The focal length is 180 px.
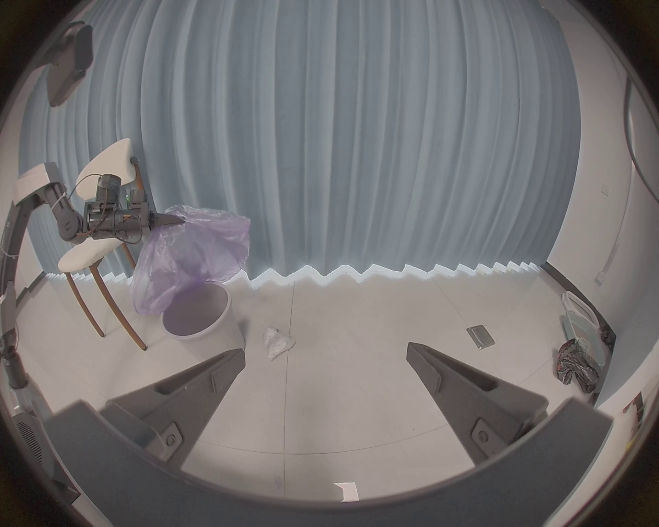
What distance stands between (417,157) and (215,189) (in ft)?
2.931

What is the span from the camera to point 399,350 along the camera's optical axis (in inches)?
22.93

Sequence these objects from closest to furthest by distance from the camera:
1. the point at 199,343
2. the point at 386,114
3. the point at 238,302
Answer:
the point at 199,343 < the point at 386,114 < the point at 238,302

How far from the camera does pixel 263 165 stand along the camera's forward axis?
0.629 metres

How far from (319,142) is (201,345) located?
2.505ft

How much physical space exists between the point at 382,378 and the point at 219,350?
0.513 m

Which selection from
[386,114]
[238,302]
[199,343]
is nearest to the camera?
[199,343]

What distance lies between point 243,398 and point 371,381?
405mm

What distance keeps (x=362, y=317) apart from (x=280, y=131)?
2.597ft

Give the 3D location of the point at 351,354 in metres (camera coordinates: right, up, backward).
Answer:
(0.084, -0.315, -0.579)

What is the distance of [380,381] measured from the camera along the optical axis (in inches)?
19.39

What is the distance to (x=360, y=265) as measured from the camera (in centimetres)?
90.1

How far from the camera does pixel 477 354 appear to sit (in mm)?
519

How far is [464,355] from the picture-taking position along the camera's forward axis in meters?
0.527

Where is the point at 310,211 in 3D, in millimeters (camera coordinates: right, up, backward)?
(-75, 233, -759)

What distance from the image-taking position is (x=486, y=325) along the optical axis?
0.625 meters

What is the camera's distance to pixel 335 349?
0.595 m

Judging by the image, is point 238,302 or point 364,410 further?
point 238,302

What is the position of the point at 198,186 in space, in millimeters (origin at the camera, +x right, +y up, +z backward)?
(-553, 336, -613)

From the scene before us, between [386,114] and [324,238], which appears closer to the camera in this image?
[386,114]

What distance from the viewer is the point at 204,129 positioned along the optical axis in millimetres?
524

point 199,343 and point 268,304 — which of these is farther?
point 268,304

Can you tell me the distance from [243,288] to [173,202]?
551 mm
